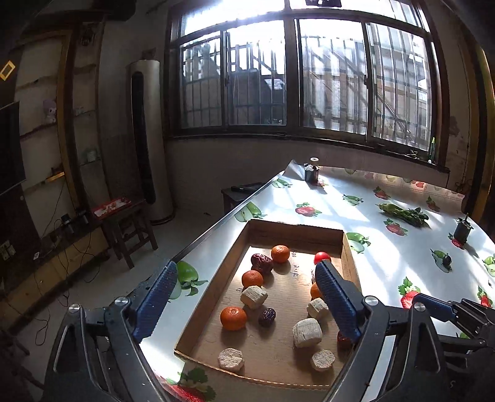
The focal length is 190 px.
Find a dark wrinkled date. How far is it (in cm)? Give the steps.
Pixel: (262, 263)
Edges: (250, 258), (271, 269)
Apparent size = √((271 − 250)² + (269 − 258)²) = 24 px
Physical size ≈ 4.0 cm
Distance from the camera = focal length × physical size ÷ apparent size = 190 × 4.0 ÷ 24 = 31.7 cm
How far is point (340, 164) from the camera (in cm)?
125.6
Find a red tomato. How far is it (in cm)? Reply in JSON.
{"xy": [322, 254], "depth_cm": 29.8}
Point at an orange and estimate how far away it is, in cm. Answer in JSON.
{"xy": [232, 317], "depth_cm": 20.5}
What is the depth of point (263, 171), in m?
1.557
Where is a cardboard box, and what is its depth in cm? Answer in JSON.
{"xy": [274, 362], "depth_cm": 16.6}
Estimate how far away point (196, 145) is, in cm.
173.3
